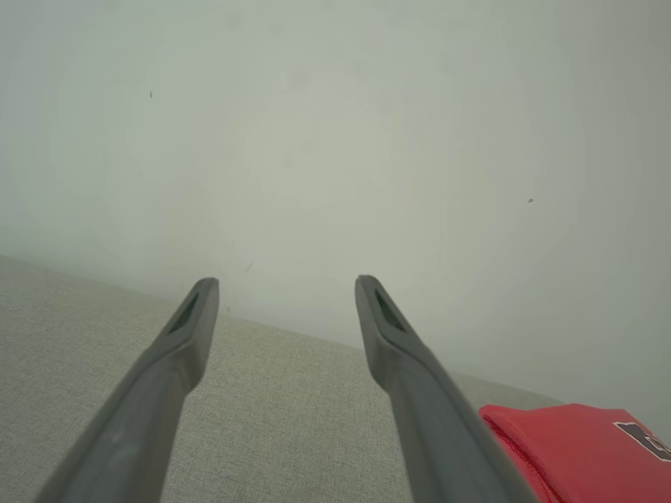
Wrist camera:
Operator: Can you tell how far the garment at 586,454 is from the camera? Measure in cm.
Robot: 25.7
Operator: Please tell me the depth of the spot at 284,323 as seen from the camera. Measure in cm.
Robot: 59.9
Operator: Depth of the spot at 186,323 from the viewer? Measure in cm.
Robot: 8.4
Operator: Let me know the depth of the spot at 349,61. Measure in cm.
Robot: 48.5
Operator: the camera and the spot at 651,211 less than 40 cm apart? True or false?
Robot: False
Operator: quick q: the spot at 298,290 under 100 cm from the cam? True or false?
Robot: True
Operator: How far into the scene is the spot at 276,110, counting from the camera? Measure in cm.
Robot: 50.7
